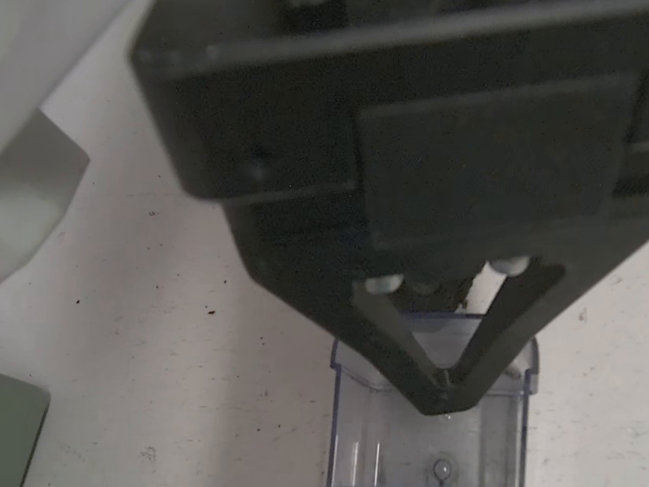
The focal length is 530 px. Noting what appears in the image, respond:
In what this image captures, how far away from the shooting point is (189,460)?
179 mm

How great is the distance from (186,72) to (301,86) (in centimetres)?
1.1

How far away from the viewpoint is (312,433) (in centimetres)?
16.8

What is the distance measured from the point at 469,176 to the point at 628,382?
4.62 inches

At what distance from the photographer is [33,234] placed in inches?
4.07

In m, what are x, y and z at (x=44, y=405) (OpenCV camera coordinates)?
(-0.107, 0.060, 0.208)

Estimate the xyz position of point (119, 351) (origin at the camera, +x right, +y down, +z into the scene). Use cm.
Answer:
(-7.8, 4.1, 20.9)

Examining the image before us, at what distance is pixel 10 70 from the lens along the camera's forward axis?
0.288ft

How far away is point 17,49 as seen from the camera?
0.087 metres

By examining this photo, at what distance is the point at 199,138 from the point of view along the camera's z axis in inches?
2.33

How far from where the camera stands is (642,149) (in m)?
0.060

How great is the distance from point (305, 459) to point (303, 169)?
0.416ft

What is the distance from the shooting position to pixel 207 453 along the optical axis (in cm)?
17.8

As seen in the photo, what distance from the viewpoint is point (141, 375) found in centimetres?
20.1

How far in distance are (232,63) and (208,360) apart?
0.502 feet

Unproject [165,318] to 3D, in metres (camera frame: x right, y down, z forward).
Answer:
(-0.060, 0.029, 0.208)
